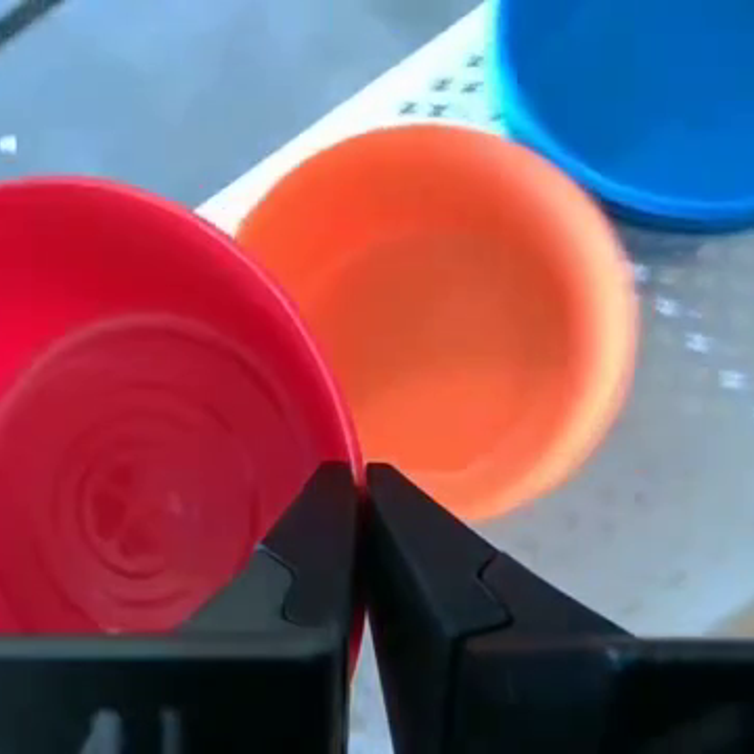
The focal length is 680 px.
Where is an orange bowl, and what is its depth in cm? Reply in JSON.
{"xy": [440, 252], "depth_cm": 23.8}
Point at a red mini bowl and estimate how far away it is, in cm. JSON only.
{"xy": [55, 417], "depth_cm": 14.7}
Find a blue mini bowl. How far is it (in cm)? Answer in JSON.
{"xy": [711, 107], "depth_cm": 23.5}
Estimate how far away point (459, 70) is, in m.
0.440
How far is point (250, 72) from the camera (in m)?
0.488
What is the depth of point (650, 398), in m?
0.371
